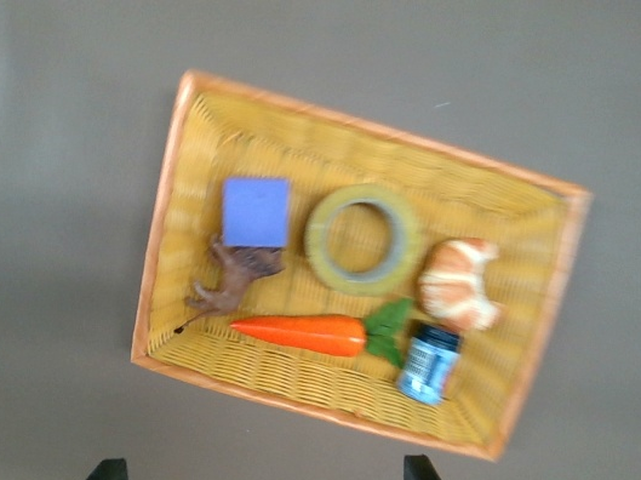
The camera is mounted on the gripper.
Which would use up less space in a suitcase: the tape or the brown wicker basket seen at (x=232, y=127)? Answer: The tape
Would a sleeve tailored to the brown wicker basket seen at (x=232, y=127) be too loose on the tape? Answer: Yes
